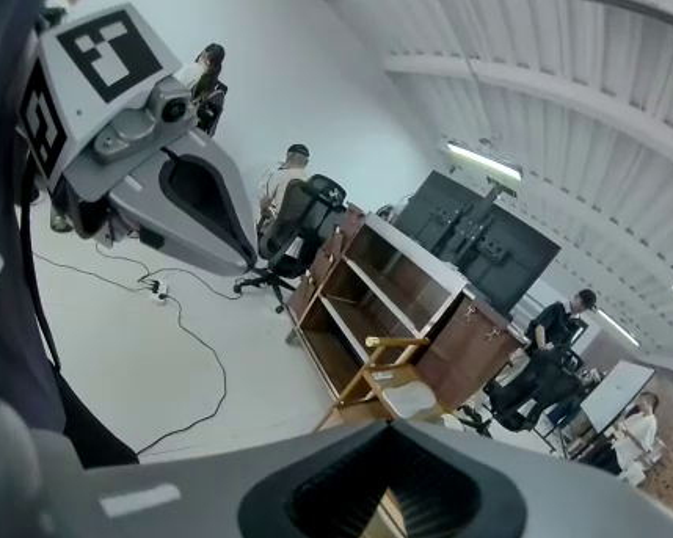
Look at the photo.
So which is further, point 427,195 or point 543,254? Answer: Point 427,195, by depth.
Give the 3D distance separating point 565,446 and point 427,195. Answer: ~4.40 m
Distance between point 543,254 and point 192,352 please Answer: I get 2.19 m.
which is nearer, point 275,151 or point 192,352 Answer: Point 192,352 is nearer the lens.
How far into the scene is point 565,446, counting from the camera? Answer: Somewhere near 1.98 m.
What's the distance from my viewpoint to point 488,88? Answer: Roughly 1.87 m.
